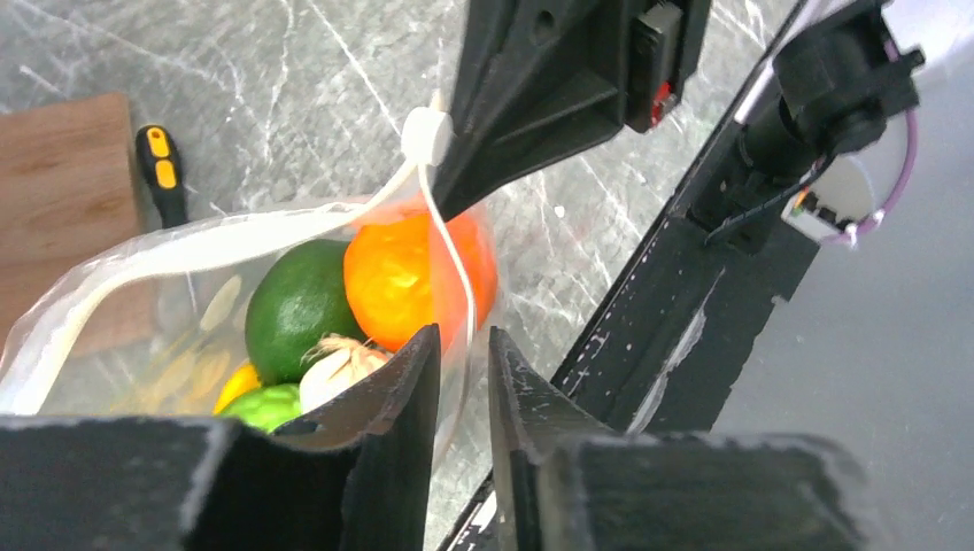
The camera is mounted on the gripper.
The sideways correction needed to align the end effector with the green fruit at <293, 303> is 90mm left.
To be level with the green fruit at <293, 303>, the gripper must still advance 63mm.
